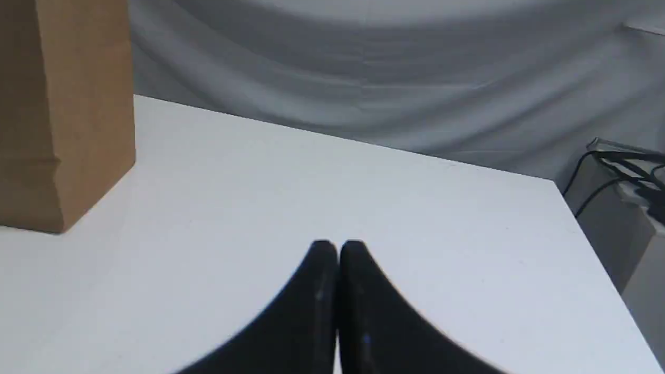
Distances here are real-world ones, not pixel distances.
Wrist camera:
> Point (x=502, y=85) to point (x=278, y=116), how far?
about 53.2 cm
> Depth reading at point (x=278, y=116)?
about 116.7 cm
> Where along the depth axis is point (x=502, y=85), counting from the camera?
about 109.4 cm
